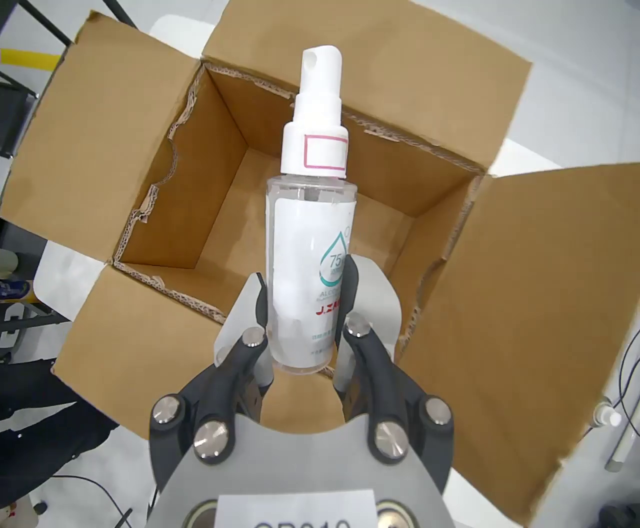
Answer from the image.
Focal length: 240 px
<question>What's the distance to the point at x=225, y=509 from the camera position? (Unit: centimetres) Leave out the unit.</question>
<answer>4.6</answer>
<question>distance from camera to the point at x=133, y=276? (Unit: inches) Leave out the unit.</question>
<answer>9.4</answer>
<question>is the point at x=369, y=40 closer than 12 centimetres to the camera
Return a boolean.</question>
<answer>False</answer>
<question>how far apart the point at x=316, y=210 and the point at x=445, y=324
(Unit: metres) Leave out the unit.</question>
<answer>0.188</answer>
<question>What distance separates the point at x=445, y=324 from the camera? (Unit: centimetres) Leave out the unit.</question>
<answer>21.4</answer>
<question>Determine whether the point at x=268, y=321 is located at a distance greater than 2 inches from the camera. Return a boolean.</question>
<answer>True</answer>
